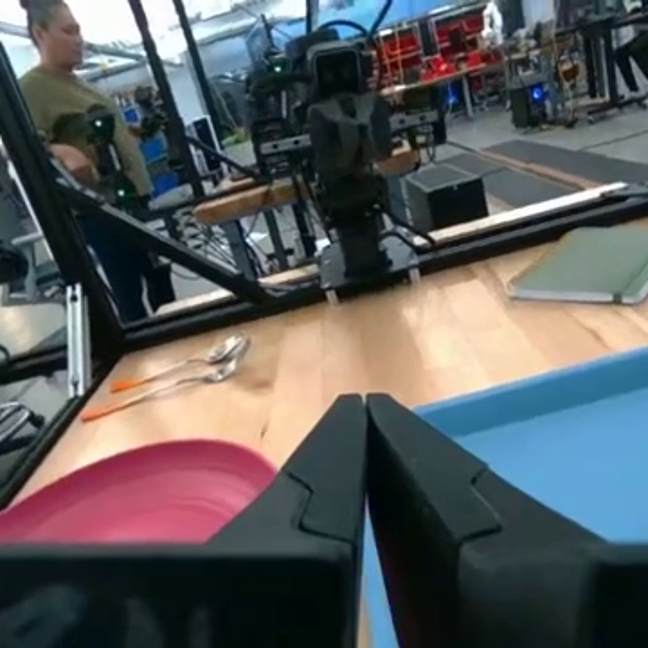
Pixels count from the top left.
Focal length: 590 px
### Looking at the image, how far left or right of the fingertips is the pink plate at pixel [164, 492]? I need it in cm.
left 12.7

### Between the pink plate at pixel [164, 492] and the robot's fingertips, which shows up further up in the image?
the robot's fingertips

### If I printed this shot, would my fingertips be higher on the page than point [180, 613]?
yes

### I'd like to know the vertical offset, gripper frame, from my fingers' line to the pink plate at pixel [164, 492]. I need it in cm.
down 21.8

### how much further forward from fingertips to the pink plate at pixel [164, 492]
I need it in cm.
27.4

